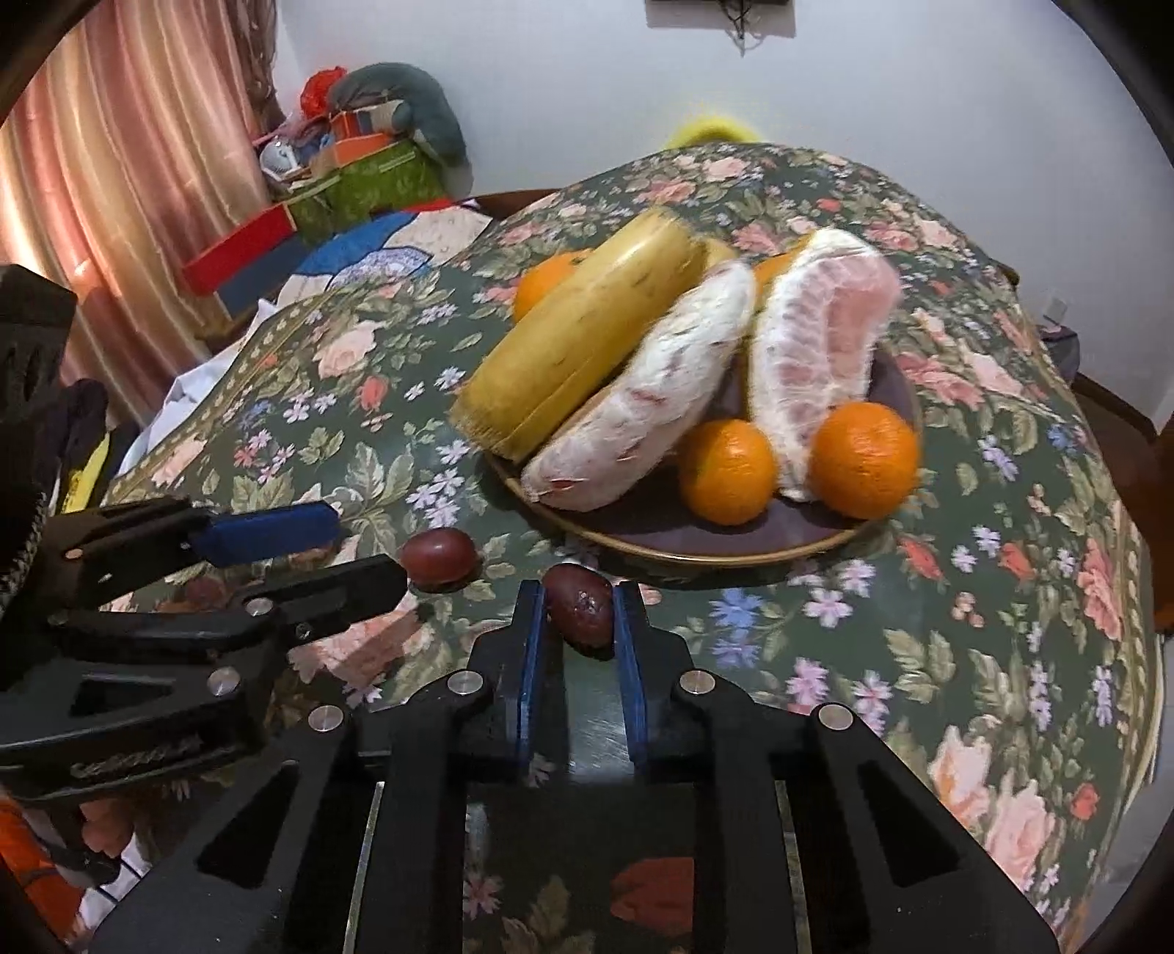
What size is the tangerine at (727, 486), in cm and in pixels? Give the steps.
Actual size ≈ 3.3 cm
Opposite edges: (725, 419), (729, 525)
Size in the image = √((729 - 725)² + (525 - 419)²) = 106 px
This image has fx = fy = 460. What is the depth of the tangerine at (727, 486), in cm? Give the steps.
Distance from the camera = focal length × actual size / size in the image = 460 × 3.3 / 106 = 14.3 cm
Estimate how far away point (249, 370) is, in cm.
31.9
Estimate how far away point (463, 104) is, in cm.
111.8
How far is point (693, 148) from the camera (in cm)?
44.6
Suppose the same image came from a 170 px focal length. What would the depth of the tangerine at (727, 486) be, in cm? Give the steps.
Distance from the camera = focal length × actual size / size in the image = 170 × 3.3 / 106 = 5.3 cm
